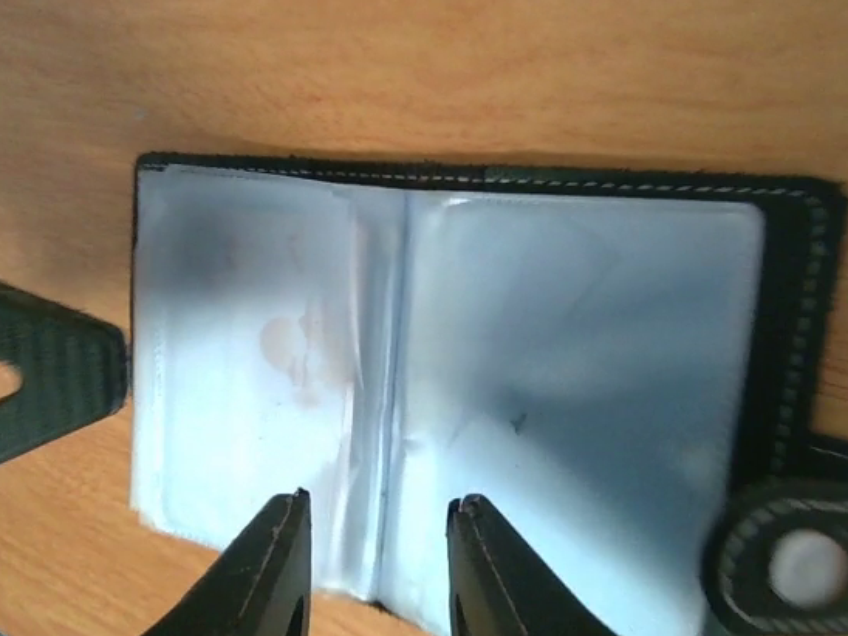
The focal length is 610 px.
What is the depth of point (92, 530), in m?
0.200
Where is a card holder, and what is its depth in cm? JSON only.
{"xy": [581, 347], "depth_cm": 10.9}
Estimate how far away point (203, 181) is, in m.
0.145
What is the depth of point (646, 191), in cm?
10.2
